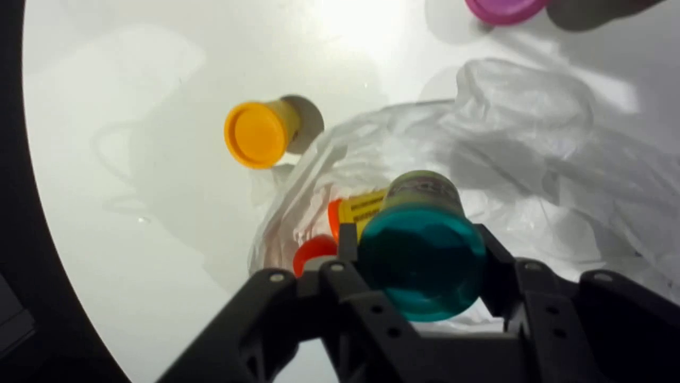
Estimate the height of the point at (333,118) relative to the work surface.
0.0 cm.

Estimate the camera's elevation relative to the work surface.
31.3 cm.

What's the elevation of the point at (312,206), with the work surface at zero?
1.9 cm.

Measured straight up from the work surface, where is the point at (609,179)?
4.4 cm.

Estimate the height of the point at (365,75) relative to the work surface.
0.0 cm.

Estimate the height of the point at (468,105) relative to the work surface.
4.9 cm.

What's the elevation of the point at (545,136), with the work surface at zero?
4.7 cm.

